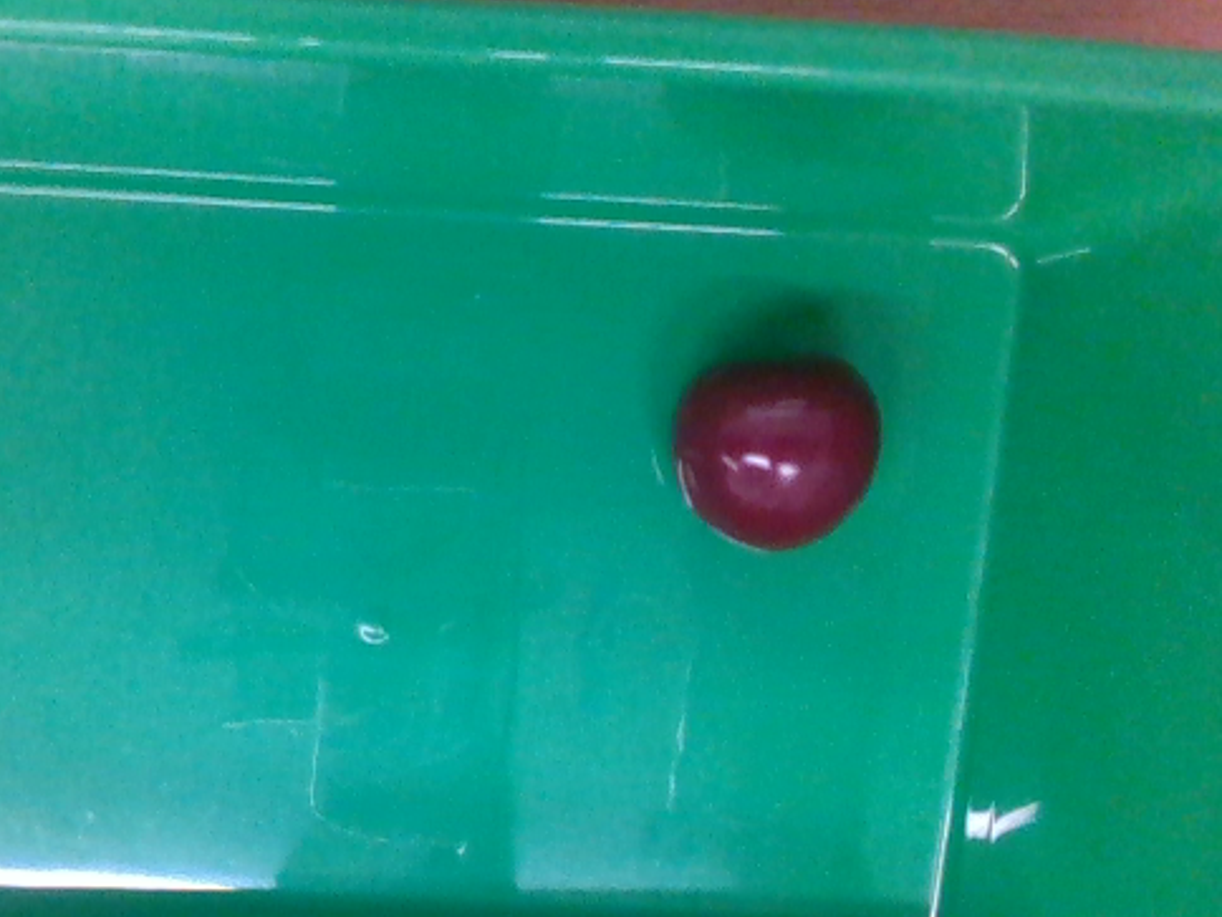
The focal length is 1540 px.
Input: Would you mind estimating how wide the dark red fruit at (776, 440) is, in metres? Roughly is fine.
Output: approximately 0.05 m
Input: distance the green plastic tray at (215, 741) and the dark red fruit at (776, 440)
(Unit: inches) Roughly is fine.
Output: approximately 7 in
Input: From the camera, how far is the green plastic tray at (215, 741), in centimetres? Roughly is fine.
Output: approximately 44 cm
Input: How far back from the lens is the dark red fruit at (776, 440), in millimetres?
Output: approximately 384 mm
